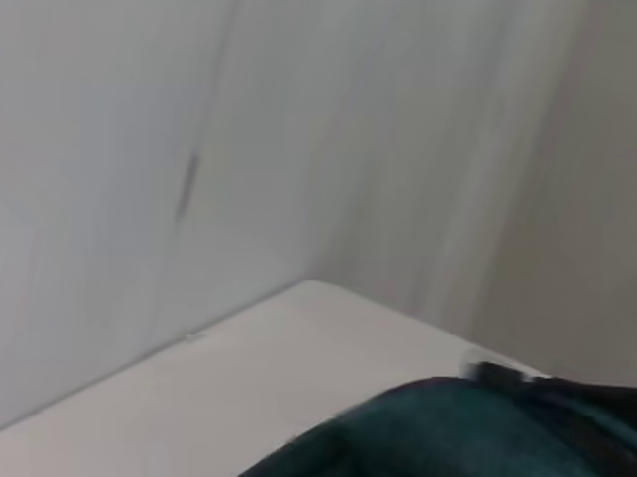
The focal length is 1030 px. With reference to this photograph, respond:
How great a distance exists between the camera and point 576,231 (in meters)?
1.589

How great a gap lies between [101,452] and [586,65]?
1147 mm

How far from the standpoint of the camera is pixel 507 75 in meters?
1.255

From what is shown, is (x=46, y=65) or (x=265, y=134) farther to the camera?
(x=265, y=134)

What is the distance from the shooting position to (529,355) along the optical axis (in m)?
1.661

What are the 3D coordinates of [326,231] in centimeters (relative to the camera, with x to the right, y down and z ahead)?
(0.7, -0.6, 90.4)

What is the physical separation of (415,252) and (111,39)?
0.728 meters

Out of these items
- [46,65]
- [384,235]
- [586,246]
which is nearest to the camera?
[46,65]

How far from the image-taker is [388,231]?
1.067 m

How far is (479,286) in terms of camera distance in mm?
1659

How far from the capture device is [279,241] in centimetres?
81.3

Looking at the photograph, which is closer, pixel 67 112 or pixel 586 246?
pixel 67 112

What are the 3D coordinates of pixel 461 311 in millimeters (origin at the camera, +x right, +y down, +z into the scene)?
(221, 114, 1596)

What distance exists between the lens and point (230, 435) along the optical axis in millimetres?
644

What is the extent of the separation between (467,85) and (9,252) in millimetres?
696

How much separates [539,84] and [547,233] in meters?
0.269

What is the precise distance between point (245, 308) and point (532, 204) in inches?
35.13

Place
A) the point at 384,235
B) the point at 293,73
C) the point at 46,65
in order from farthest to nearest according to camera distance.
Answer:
1. the point at 384,235
2. the point at 293,73
3. the point at 46,65

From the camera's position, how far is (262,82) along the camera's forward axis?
26.50 inches

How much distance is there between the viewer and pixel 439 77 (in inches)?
39.56

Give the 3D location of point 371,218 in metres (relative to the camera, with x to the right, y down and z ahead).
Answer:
(0.051, -0.020, 0.996)

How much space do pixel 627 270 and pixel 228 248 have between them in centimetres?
99.2

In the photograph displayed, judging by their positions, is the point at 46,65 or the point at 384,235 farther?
the point at 384,235
